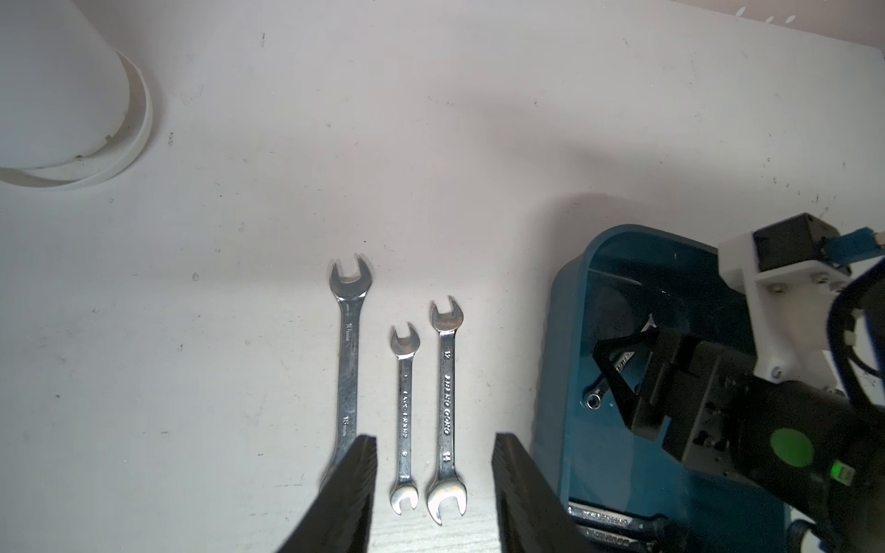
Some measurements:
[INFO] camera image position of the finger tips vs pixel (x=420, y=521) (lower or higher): Higher
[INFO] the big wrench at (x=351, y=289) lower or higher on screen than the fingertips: Higher
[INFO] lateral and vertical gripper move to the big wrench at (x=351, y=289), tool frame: Left: 6.9 centimeters and down: 3.6 centimeters
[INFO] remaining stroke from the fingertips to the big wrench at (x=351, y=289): 15.3 centimeters
